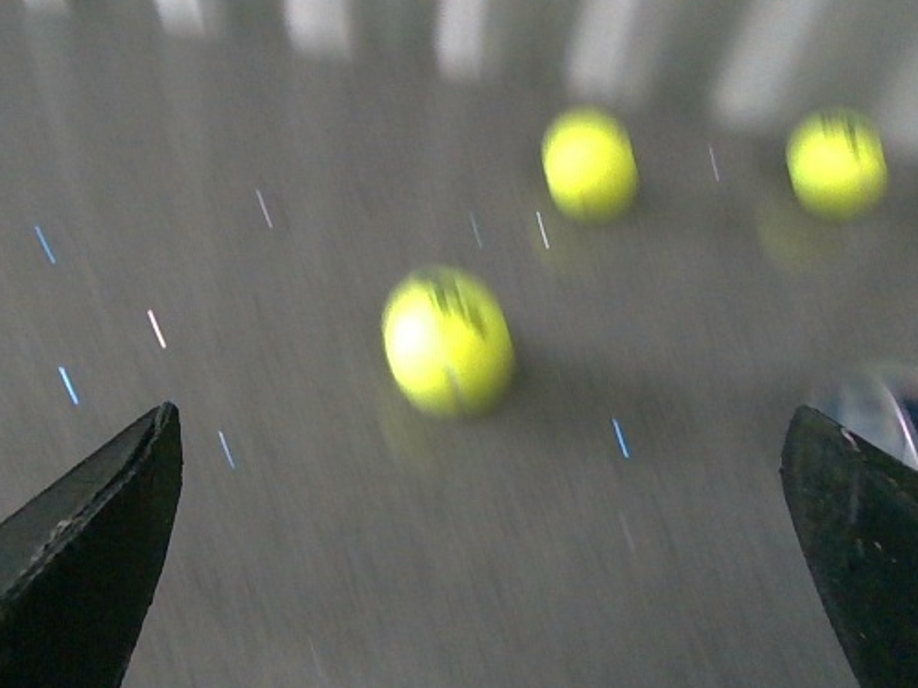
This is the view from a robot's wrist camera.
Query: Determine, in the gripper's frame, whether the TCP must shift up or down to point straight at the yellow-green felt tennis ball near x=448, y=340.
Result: down
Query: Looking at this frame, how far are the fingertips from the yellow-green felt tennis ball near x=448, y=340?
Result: ~27.4 centimetres
